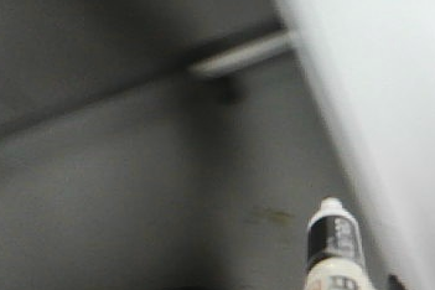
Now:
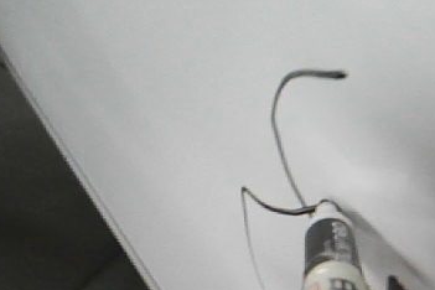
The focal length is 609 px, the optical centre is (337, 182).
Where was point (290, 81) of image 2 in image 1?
out of view
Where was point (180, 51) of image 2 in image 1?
out of view
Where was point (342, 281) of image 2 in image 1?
moved
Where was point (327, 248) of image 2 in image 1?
moved
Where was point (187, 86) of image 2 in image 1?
out of view
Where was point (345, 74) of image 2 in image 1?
out of view
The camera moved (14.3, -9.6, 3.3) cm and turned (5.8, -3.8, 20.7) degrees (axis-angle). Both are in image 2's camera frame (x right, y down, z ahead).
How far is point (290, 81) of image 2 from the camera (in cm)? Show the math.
In image 1: out of view, so can't triangulate
Depth ≈ 18.5 cm
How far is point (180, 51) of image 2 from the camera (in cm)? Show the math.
In image 1: out of view, so can't triangulate
Depth ≈ 24.0 cm
